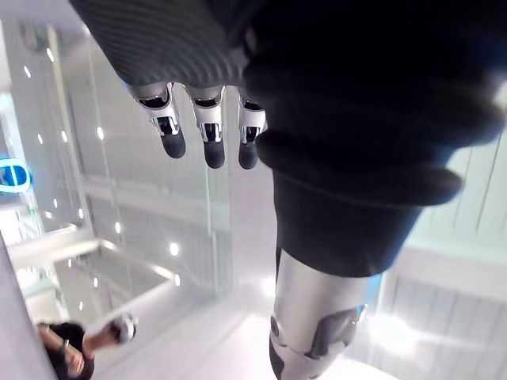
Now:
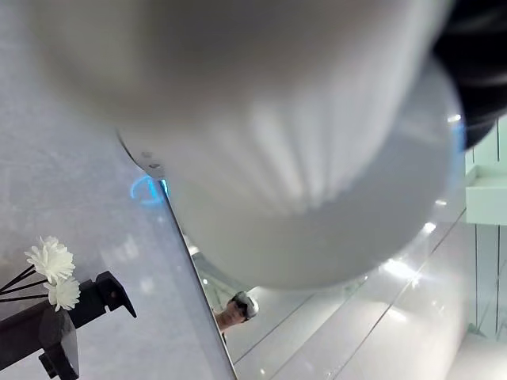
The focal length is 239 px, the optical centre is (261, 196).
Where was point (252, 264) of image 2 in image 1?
out of view
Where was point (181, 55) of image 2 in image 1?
out of view
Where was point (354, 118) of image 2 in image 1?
out of view
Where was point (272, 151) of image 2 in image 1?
out of view
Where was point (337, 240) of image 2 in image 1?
out of view
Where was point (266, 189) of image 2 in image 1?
out of view
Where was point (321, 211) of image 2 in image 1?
out of view
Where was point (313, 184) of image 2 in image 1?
out of view
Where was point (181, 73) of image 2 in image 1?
out of view
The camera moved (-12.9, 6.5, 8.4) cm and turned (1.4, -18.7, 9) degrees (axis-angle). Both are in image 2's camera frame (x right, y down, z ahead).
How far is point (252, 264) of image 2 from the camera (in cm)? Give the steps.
In image 1: out of view, so can't triangulate
Estimated depth ≈ 10.0 cm
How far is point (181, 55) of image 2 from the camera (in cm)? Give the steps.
In image 1: out of view, so can't triangulate
Estimated depth ≈ 6.6 cm
